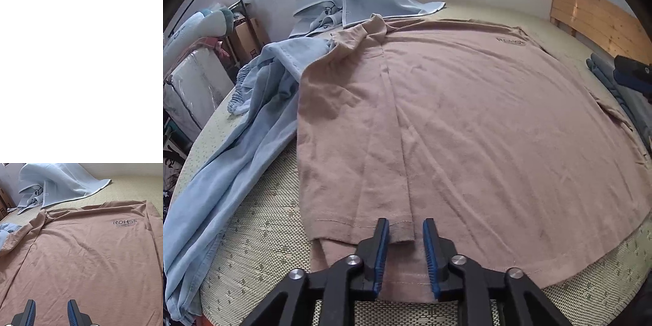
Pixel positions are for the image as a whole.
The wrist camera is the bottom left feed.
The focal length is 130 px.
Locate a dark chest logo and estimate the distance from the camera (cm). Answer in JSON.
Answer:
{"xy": [124, 222], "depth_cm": 41.6}

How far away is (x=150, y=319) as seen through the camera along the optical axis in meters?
0.173

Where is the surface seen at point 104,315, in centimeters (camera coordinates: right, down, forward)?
(4.8, 12.2, 20.2)

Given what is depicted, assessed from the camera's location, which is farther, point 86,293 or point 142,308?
point 86,293

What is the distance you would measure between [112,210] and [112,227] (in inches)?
4.32

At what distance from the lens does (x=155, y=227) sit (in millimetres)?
343

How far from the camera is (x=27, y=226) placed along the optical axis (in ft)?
1.606

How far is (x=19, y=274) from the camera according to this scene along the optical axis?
13.53 inches

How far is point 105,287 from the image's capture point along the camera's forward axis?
9.77 inches

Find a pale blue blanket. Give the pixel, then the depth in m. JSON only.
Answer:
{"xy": [60, 172], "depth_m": 0.796}

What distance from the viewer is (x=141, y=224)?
38.7cm

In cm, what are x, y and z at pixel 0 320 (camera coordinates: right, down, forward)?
(-19.1, 18.2, 22.3)

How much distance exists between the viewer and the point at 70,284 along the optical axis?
274mm

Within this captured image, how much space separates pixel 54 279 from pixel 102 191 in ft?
2.154

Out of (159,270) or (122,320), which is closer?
(122,320)

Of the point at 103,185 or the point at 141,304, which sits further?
the point at 103,185

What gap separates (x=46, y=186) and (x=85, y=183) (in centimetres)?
29.9

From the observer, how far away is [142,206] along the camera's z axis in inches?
17.84

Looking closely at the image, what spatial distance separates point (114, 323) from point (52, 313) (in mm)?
125
